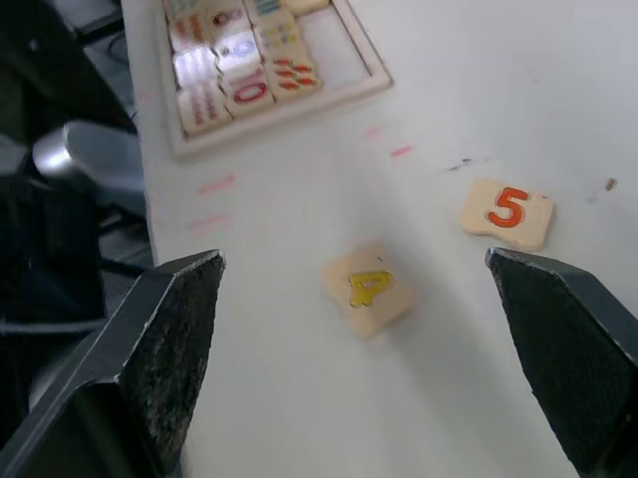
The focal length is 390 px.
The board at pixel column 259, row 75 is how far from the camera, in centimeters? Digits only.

23.1

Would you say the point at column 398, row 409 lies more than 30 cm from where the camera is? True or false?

False.

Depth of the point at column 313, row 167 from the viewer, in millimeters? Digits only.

200

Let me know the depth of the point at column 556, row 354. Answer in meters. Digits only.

0.074

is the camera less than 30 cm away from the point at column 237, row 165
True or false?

True.

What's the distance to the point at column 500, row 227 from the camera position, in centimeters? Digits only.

16.6

